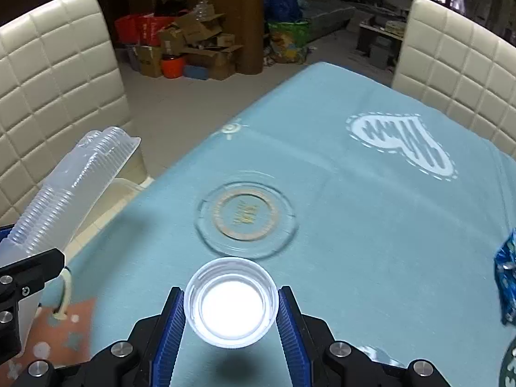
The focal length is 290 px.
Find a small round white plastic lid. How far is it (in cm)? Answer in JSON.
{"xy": [231, 298], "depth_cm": 12.3}
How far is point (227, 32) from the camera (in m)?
1.849
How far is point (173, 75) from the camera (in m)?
2.075
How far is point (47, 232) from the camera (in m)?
0.147
